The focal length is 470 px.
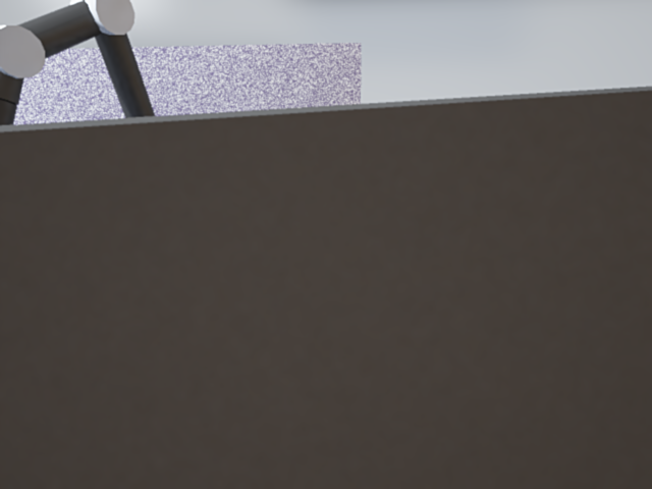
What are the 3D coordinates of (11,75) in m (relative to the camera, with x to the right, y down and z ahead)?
(-0.460, -0.247, 0.681)

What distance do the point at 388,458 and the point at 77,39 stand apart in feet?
2.588

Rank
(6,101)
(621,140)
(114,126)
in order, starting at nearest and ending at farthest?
(114,126) → (621,140) → (6,101)

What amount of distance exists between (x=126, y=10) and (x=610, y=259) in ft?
2.707

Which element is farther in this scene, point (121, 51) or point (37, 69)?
point (121, 51)

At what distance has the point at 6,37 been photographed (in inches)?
25.95

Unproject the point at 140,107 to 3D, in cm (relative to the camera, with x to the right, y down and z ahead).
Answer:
(-34.5, -25.4, 86.4)

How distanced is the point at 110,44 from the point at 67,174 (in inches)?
29.18

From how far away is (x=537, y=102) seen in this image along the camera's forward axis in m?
0.244

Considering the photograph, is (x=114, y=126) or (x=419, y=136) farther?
(x=419, y=136)

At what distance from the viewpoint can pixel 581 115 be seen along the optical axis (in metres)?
0.256

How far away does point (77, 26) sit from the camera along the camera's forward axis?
0.745 m

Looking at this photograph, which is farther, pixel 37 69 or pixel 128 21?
pixel 128 21

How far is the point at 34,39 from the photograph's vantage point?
0.688m

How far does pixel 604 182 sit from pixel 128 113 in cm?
82.0

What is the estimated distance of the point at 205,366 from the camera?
23.9 cm

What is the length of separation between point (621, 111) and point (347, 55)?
126.4 centimetres

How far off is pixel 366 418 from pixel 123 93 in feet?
2.563

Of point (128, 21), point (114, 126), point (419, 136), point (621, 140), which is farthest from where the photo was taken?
point (128, 21)

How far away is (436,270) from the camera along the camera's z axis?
264mm

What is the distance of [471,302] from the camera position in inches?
11.07

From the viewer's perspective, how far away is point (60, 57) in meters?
1.194

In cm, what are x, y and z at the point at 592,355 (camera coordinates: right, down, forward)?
(19.3, 8.0, 33.7)
